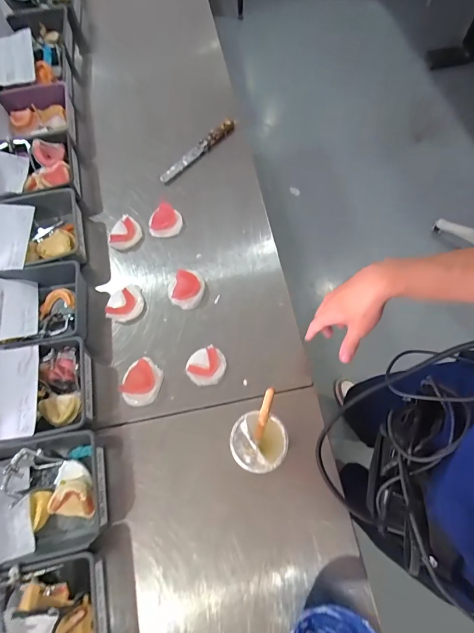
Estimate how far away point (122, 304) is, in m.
0.705
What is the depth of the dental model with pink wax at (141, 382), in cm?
65.5
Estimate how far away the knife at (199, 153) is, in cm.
89.6
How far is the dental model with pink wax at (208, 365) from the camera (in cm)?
67.0
